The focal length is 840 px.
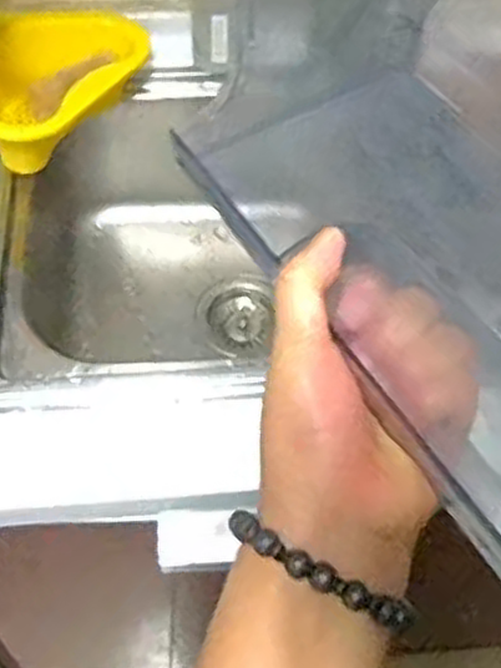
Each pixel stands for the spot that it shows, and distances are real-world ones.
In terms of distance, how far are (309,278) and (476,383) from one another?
0.08 meters

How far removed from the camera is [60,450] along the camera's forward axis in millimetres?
699

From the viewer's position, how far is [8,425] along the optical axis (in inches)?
27.70

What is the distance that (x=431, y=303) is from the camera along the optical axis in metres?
0.36

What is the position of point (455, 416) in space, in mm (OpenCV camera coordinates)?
(79, 31, 333)

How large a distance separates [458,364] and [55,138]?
1.936 ft

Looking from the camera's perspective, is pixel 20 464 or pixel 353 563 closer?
pixel 353 563

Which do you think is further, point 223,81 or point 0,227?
point 223,81

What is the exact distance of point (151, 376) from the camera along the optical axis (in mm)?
724

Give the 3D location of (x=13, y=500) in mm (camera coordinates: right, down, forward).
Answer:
(-186, 128, 677)

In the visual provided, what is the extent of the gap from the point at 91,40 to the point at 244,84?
193mm

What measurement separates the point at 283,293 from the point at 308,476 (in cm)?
7.0

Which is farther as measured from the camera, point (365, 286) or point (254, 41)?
point (254, 41)

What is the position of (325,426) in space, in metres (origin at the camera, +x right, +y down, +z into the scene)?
(0.029, 0.034, 0.328)

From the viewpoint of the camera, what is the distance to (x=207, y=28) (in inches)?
36.48

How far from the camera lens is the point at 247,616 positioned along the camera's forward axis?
0.33 meters

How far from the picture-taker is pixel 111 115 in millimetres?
935

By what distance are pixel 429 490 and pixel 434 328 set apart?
0.07m

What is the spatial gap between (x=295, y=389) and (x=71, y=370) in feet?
1.41

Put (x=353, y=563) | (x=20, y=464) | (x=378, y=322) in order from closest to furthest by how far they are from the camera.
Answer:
(x=353, y=563)
(x=378, y=322)
(x=20, y=464)

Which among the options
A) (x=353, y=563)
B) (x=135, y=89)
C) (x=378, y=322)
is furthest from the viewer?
(x=135, y=89)

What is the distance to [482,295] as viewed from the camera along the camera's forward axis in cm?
37.5

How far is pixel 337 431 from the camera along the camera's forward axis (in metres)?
0.33
